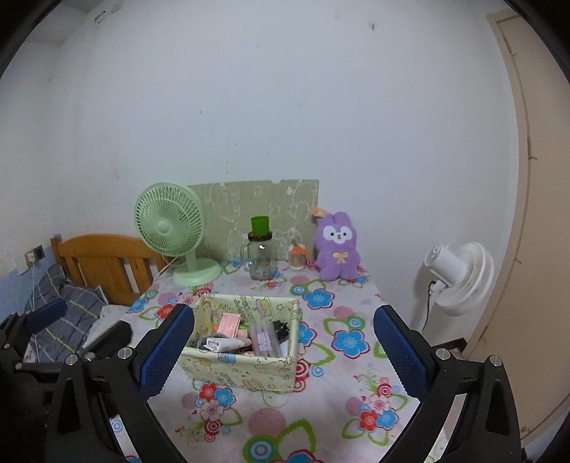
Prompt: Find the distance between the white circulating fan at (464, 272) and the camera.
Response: Roughly 56.9 cm from the viewpoint.

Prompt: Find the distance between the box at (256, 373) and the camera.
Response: Roughly 28.9 cm from the viewpoint.

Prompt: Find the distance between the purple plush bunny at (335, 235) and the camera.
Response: Roughly 65.6 cm from the viewpoint.

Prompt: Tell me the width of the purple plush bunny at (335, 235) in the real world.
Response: About 12.3 cm across.

